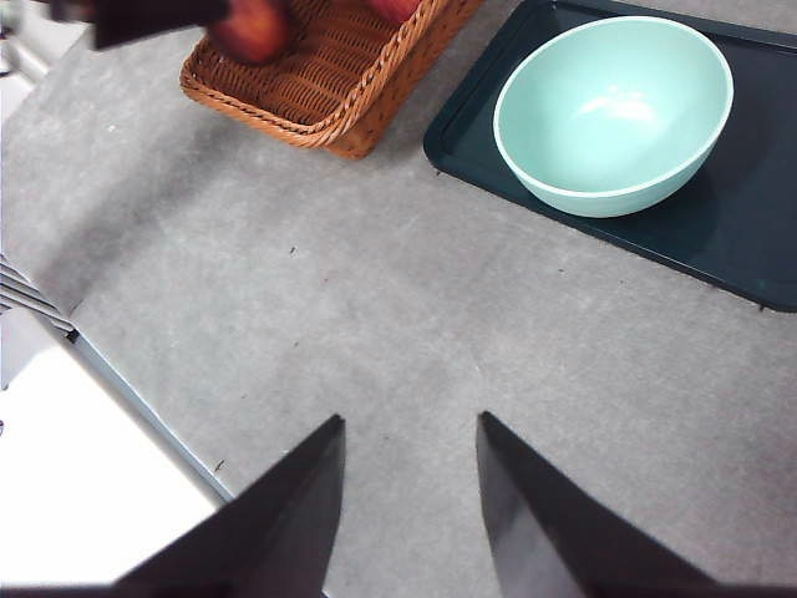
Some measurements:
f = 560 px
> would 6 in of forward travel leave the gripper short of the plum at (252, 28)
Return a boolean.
true
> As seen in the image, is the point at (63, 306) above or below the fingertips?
In the image, the point at (63, 306) is above the fingertips.
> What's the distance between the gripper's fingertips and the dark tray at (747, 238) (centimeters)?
About 25.9 cm.
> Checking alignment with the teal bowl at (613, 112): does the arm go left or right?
Looks like right.
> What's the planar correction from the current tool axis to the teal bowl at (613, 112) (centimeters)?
Move 12.8 cm to the right and 5.2 cm up.
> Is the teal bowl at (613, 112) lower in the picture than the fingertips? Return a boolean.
False.
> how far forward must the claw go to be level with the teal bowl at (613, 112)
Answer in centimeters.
Estimated 26.8 cm.
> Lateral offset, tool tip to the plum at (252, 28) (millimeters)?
Around 112 mm to the left.
